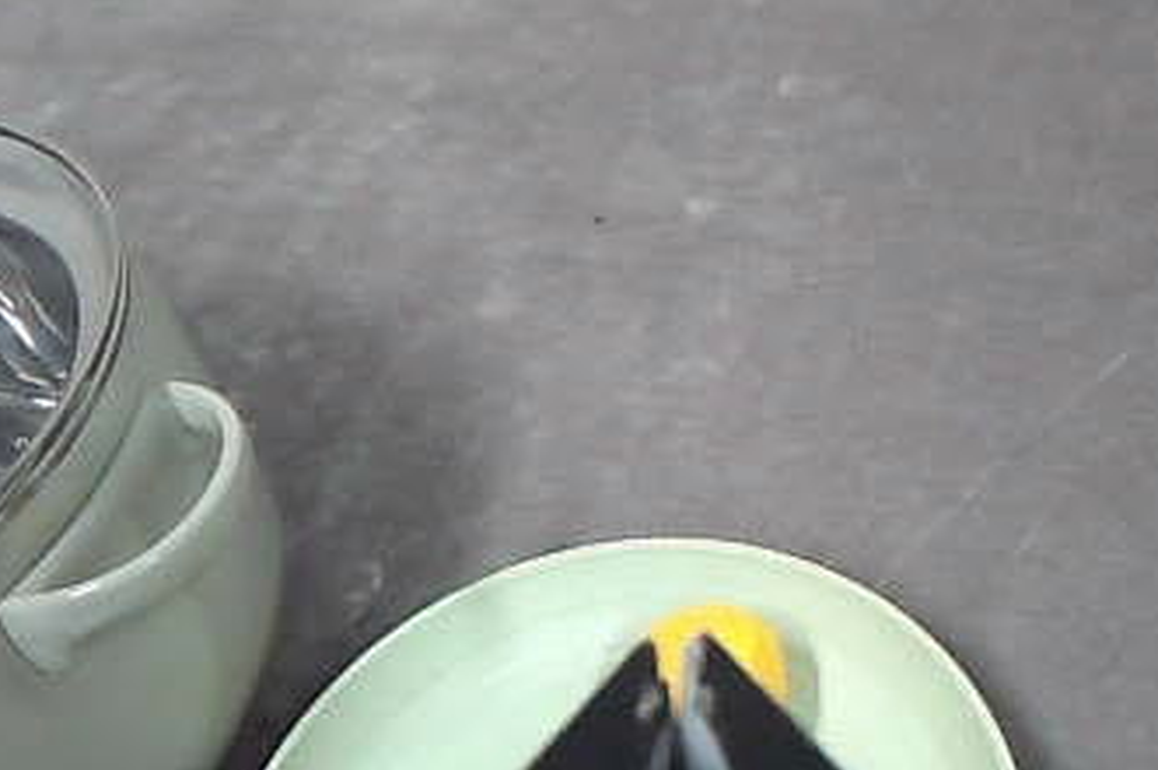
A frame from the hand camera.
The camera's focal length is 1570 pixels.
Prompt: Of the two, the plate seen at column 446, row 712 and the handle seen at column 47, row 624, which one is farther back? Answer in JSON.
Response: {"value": "plate"}

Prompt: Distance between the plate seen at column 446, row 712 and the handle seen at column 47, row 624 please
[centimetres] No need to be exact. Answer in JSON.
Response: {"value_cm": 12}

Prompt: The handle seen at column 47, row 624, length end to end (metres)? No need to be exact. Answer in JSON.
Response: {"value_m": 0.07}

